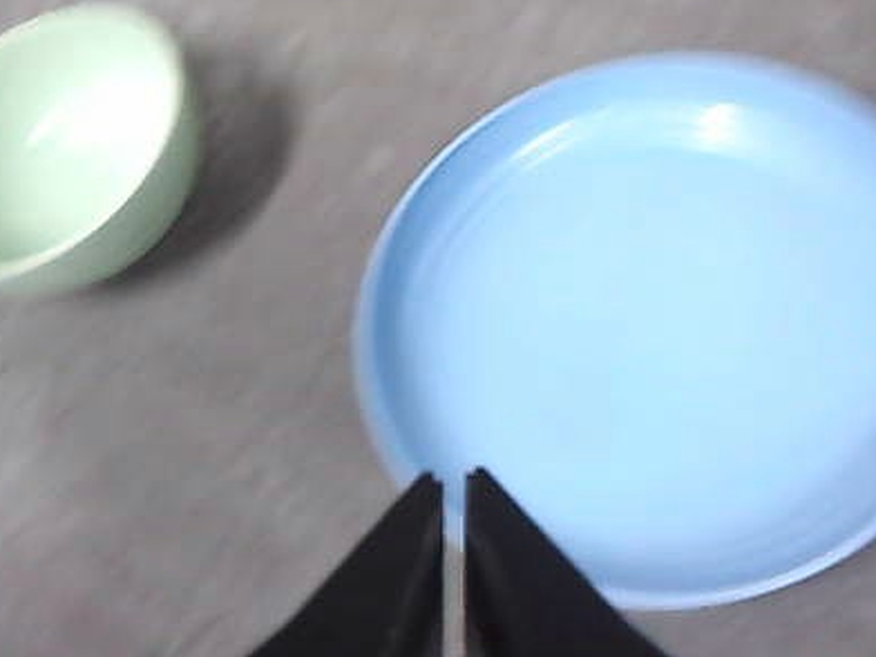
Prompt: How far to go forward till I'm level with the blue plate seen at 682,293?
Response: 22.4 cm

Prompt: Do we move right or left to line up with the green bowl seen at 41,170?
Response: Left

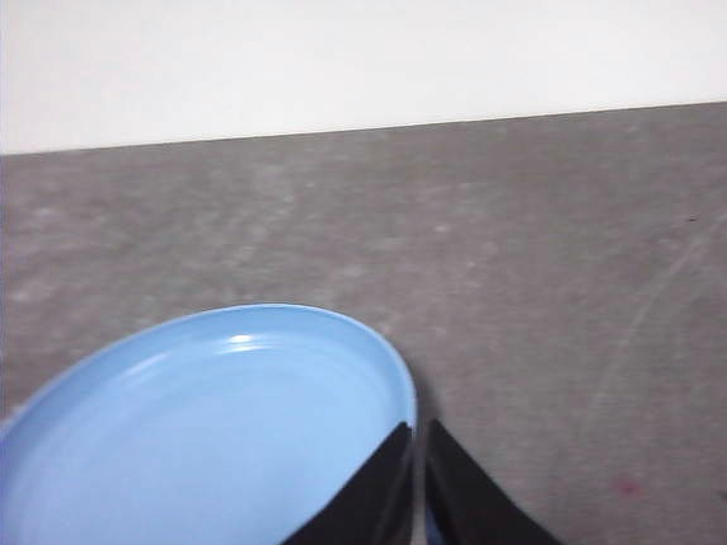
Prompt: How far to go forward till I'm level with the blue plate seen at 169,460?
Response: 13.1 cm

Prompt: Do we move right or left to line up with the blue plate seen at 169,460?
Response: Left

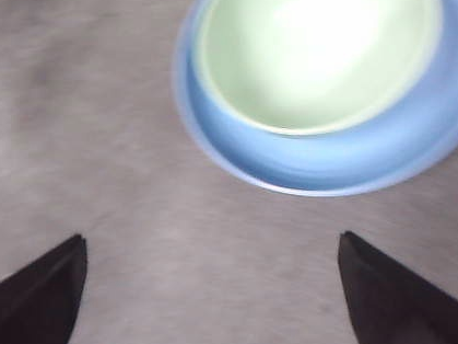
Prompt: How far to go forward till I'm level with the green bowl seen at 320,27?
Response: 24.3 cm

Prompt: Do we move right or left to line up with the blue plate seen at 374,155?
Response: Right

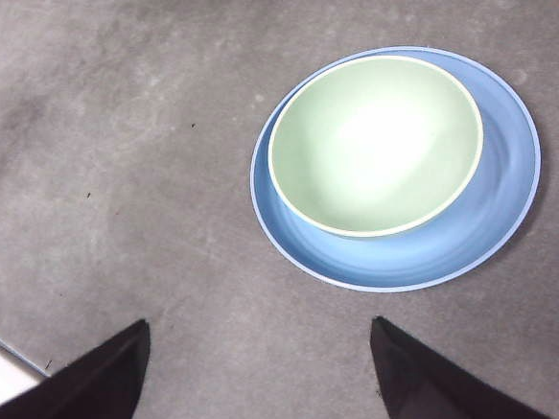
Prompt: How far to go forward till I'm level with the blue plate seen at 426,256?
Response: 16.9 cm

Prompt: Do we move right or left to line up with the green bowl seen at 377,143?
Response: Right

